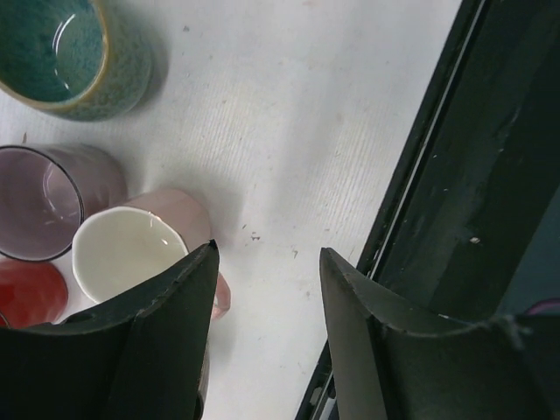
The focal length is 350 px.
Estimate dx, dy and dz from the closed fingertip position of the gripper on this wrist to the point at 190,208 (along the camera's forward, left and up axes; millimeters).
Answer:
(139, 69, 22)

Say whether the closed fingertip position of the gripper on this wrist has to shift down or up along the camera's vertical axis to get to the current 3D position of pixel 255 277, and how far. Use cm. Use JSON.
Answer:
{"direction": "down", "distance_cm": 4.9}

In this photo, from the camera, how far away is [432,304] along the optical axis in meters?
0.36

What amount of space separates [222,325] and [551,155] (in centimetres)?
36.7

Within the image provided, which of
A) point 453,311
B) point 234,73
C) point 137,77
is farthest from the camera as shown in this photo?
point 453,311

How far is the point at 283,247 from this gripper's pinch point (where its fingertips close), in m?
0.20

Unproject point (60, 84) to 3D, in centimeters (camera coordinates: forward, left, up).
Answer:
(29.4, 18.8, 11.2)

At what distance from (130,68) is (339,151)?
0.19m

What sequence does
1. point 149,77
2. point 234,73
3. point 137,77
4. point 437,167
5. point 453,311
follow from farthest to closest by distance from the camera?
point 453,311, point 437,167, point 234,73, point 149,77, point 137,77

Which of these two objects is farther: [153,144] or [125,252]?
[153,144]

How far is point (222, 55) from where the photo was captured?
0.30m

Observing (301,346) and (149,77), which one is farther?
(301,346)

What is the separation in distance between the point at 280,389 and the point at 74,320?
367mm

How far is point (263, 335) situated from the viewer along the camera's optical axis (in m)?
0.37

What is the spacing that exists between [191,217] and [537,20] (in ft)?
1.12

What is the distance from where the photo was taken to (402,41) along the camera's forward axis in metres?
0.30

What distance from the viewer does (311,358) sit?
38.0 cm

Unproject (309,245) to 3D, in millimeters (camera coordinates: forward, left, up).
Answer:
(347, -31, -32)

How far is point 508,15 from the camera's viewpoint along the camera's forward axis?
0.968ft

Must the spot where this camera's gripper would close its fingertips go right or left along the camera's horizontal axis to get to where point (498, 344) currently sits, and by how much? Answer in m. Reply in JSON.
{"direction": "right", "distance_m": 0.026}

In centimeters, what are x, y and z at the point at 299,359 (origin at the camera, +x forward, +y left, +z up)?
(38.0, -2.4, -16.1)

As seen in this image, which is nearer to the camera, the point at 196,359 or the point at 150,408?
the point at 150,408

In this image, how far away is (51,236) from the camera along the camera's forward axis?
29.6 cm

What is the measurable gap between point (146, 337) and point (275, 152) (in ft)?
0.87

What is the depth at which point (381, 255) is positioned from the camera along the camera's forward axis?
1.158 ft

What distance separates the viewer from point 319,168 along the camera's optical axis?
328 mm

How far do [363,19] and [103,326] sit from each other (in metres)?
0.32
